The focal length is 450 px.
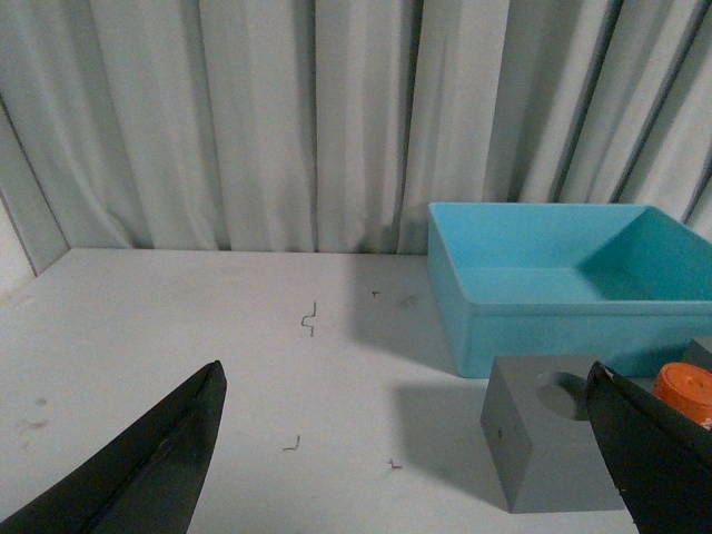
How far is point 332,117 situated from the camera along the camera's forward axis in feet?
1.83

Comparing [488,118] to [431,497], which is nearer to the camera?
[431,497]

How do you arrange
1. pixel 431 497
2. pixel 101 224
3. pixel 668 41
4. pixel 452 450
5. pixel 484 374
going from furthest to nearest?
pixel 101 224
pixel 668 41
pixel 484 374
pixel 452 450
pixel 431 497

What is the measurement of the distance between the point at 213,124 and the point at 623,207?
56.7 cm

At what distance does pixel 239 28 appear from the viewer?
50.5 centimetres

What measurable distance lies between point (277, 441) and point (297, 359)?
107mm

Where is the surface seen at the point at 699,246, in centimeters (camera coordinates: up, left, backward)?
(3.3, -40.7, -52.2)

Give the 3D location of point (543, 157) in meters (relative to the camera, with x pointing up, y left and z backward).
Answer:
(0.156, -0.251, -0.592)

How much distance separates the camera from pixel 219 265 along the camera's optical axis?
649 millimetres

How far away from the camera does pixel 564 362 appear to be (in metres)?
0.36

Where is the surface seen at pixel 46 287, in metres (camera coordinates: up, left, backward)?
(-0.019, 0.418, -0.595)

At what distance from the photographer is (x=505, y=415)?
1.136 feet

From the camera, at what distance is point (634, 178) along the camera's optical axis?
61.6 centimetres

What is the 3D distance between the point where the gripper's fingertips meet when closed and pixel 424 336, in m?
0.43

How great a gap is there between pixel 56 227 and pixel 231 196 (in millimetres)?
277

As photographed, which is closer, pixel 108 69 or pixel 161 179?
pixel 108 69

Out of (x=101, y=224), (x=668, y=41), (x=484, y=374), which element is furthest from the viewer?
(x=101, y=224)

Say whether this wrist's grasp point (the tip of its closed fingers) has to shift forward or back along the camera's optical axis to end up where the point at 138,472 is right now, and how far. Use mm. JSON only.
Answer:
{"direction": "back", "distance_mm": 34}

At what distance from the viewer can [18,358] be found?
1.578 feet

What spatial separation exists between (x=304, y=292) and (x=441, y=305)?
18.1 cm

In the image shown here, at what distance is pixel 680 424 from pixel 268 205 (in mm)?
597

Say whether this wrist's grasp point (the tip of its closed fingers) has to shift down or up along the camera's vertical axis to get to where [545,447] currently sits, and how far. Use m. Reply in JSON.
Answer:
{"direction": "down", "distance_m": 0.095}

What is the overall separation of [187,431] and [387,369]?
1.329 feet

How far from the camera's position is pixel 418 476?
14.39 inches

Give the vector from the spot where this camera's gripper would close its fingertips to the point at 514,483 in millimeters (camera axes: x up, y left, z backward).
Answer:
(-136, -110, -229)

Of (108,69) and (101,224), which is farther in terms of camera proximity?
(101,224)

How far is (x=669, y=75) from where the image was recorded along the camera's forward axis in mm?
543
